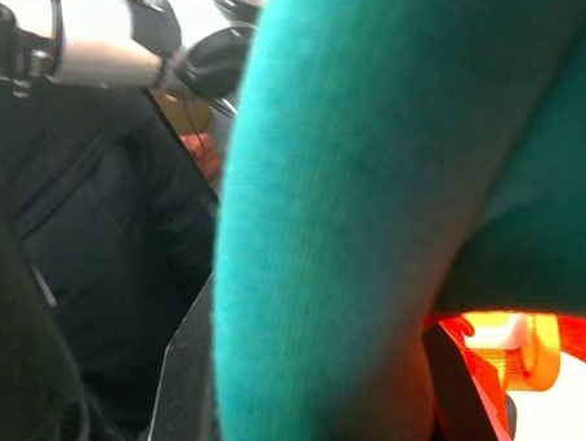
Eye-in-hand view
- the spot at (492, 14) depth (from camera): 4 centimetres
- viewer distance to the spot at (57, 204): 49 centimetres
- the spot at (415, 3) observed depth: 4 centimetres
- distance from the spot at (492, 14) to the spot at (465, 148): 1 centimetre
